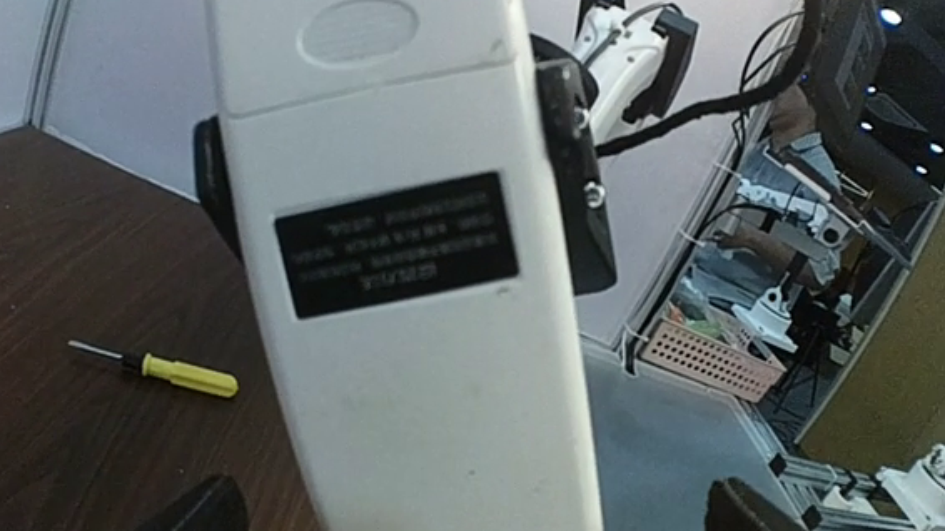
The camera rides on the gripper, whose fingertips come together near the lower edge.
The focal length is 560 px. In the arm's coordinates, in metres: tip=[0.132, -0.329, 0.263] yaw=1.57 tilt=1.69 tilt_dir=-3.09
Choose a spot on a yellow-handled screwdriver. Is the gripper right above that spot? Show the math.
Yellow-handled screwdriver: at (172, 371)
Going straight down, the gripper lands at: (474, 516)
Error right in the image: about -0.167 m
Error up in the image: about 0.275 m
Image right, in the arm's axes = (cos(yaw), sin(yaw)) = (cos(1.57), sin(1.57)) = (0.001, 1.000)
Image up, in the arm's axes = (-sin(yaw), cos(yaw)) = (-1.000, 0.001)
Move = error right * image right + error up * image up = -0.167 * (0.001, 1.000) + 0.275 * (-1.000, 0.001) = (-0.275, -0.167) m
Goal = tip + move = (0.132, -0.329) + (-0.275, -0.167) = (-0.143, -0.496) m
Distance to move = sqrt((-0.275)^2 + (-0.167)^2) = 0.322 m
Lined up (within 0.02 m)? 0.322 >= 0.02, so no
